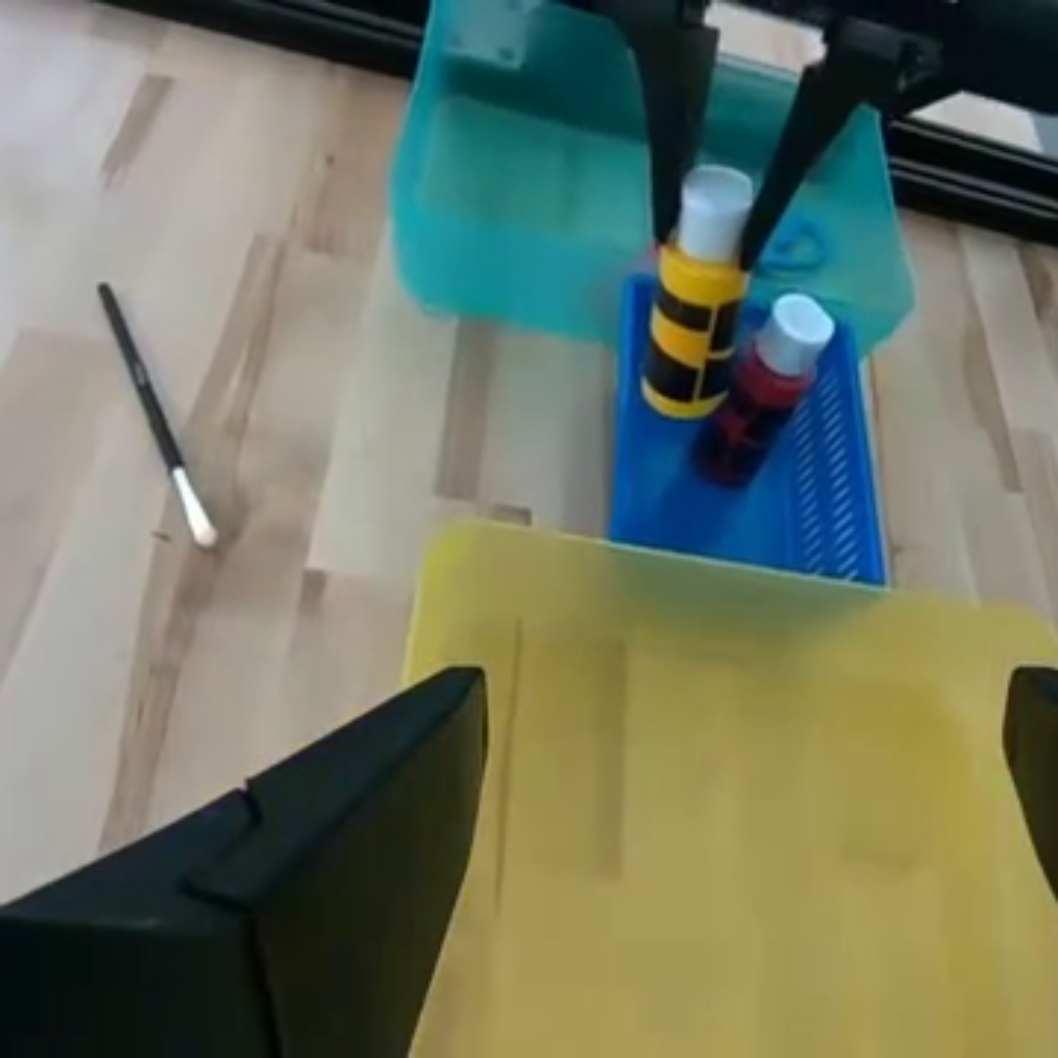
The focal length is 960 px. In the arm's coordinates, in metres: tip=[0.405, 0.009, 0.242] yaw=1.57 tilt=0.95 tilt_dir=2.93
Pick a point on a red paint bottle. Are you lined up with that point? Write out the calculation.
Red paint bottle: pixel (753, 386)
Going straight down, the gripper lands at: (486, 995)
Offset right in the picture ~ 0.082 m
Offset up in the picture ~ 0.228 m
Picture right, in the arm's axes = (cos(yaw), sin(yaw)) = (cos(1.57), sin(1.57)) = (0.001, 1.000)
Picture up, in the arm's axes = (-sin(yaw), cos(yaw)) = (-1.000, 0.001)
Move = offset right * picture right + offset up * picture up = 0.082 * (0.001, 1.000) + 0.228 * (-1.000, 0.001) = (-0.228, 0.082) m
New position = tip + move = (0.405, 0.009) + (-0.228, 0.082) = (0.177, 0.091) m
Length of the move = sqrt((-0.228)**2 + 0.082**2) = 0.242 m
Lined up (within 0.02 m)? 0.242 >= 0.02, so no
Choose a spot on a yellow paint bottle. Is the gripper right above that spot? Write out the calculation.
Yellow paint bottle: pixel (695, 295)
Going straight down, the gripper lands at: (486, 995)
Offset right in the picture ~ 0.039 m
Offset up in the picture ~ 0.215 m
Picture right, in the arm's axes = (cos(yaw), sin(yaw)) = (cos(1.57), sin(1.57)) = (0.001, 1.000)
Picture up, in the arm's axes = (-sin(yaw), cos(yaw)) = (-1.000, 0.001)
Move = offset right * picture right + offset up * picture up = 0.039 * (0.001, 1.000) + 0.215 * (-1.000, 0.001) = (-0.215, 0.039) m
New position = tip + move = (0.405, 0.009) + (-0.215, 0.039) = (0.190, 0.048) m
Length of the move = sqrt((-0.215)**2 + 0.039**2) = 0.219 m
Lined up (within 0.02 m)? 0.219 >= 0.02, so no
